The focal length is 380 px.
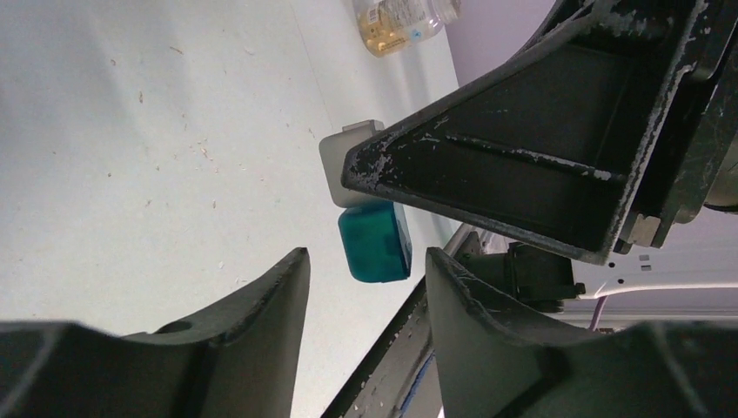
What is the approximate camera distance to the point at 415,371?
37.0 centimetres

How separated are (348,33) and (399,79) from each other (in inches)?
4.28

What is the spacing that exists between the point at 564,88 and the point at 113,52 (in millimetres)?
188

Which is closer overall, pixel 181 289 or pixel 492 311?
pixel 492 311

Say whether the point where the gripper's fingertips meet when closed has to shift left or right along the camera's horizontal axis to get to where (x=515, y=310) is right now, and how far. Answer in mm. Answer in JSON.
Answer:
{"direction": "right", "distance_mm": 34}

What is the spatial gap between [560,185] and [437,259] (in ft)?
0.146

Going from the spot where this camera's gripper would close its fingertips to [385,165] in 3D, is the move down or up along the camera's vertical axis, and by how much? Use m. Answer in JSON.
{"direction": "up", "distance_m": 0.033}

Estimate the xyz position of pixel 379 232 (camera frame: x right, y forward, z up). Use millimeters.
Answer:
(3, 133, -8)

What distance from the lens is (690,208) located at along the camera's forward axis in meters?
0.103

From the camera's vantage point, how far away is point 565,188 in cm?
10.9

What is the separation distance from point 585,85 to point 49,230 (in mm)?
191

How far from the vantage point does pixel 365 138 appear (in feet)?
0.428

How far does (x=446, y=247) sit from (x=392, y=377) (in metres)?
0.214

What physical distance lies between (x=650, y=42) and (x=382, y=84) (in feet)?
1.093

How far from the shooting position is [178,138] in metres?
0.192

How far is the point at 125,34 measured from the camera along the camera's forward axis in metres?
0.176

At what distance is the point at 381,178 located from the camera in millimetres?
117

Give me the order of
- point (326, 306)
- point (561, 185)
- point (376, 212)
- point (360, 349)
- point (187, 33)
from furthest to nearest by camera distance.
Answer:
1. point (360, 349)
2. point (326, 306)
3. point (187, 33)
4. point (376, 212)
5. point (561, 185)

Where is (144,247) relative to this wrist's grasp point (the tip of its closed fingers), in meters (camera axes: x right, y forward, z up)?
(-0.102, 0.021, 0.002)

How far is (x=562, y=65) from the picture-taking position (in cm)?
10.4

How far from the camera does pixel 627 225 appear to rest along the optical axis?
0.107 meters

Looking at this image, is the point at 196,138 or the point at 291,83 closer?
the point at 196,138

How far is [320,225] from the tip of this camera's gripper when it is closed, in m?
0.138

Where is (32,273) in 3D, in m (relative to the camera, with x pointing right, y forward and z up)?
(-0.123, 0.135, -0.023)

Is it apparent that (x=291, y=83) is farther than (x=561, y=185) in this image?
Yes

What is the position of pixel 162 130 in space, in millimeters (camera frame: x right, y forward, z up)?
(-104, 185, 39)

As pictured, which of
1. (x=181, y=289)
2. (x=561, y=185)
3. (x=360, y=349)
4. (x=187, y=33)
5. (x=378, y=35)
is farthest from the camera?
(x=378, y=35)
